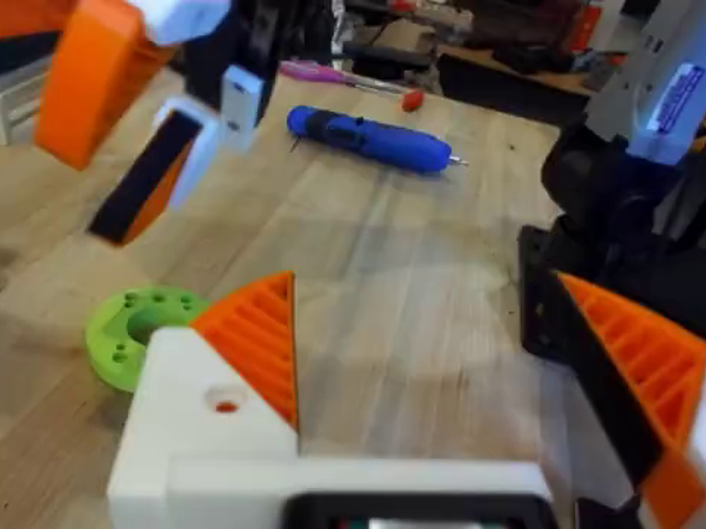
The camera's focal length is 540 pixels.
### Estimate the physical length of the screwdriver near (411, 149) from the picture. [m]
0.239 m

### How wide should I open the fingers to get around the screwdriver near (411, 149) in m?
0.041 m

